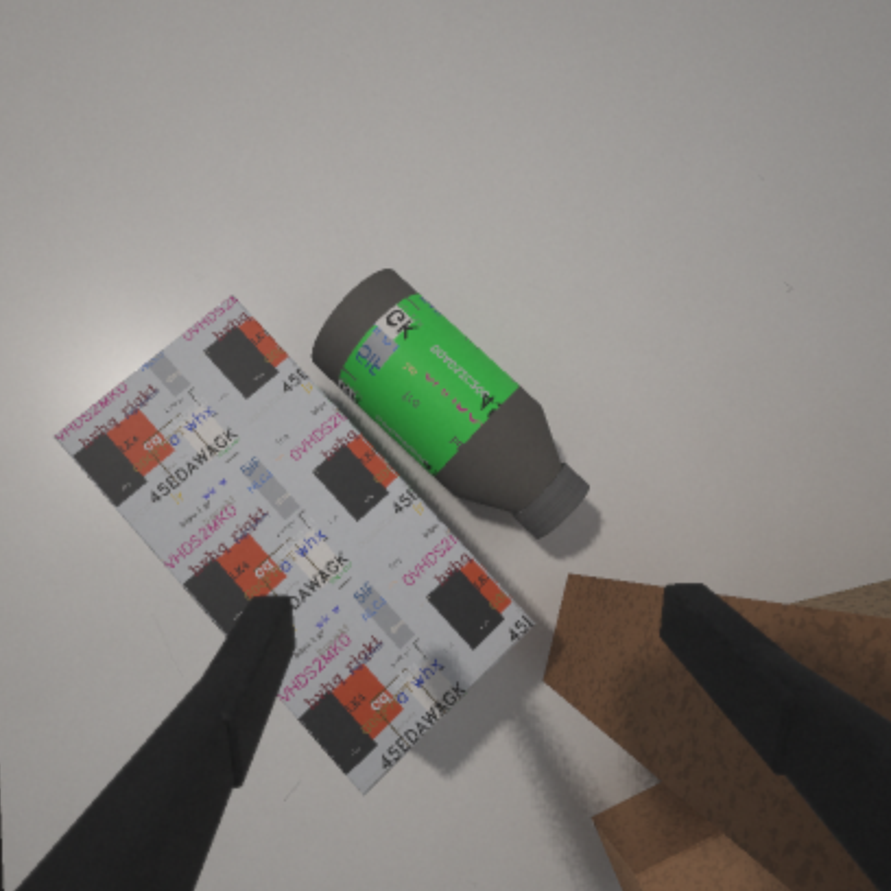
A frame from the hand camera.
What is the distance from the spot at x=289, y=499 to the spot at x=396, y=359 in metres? 0.064
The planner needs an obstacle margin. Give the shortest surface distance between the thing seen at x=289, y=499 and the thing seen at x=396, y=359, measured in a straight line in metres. 0.010
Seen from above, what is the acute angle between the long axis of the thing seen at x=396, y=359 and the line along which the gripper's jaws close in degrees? 45
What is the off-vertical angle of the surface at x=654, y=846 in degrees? 0
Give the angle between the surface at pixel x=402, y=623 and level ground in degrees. 0
